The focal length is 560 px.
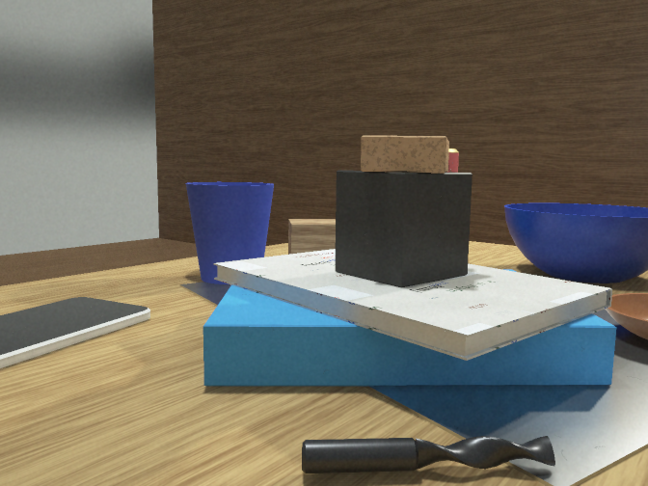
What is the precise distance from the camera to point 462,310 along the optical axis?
0.27m

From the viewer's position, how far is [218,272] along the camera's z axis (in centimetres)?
38.4

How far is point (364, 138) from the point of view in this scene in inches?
12.48

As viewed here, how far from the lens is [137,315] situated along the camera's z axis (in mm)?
393

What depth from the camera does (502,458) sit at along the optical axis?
20.7cm

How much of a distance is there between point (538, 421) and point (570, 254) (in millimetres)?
314

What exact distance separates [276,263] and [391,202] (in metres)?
0.11

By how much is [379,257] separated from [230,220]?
0.695ft

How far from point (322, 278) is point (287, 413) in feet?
0.33

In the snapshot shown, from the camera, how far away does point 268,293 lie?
34.0 centimetres

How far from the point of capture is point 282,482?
0.20 m

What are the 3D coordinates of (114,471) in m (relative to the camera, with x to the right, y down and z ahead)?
(-0.077, 0.084, 0.210)

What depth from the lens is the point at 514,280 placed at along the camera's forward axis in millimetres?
340

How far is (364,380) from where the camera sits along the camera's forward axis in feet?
0.93

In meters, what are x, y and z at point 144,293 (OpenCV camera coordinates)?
(-0.153, 0.043, 0.487)

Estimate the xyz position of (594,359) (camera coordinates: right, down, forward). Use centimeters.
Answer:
(13.9, 6.0, 28.5)
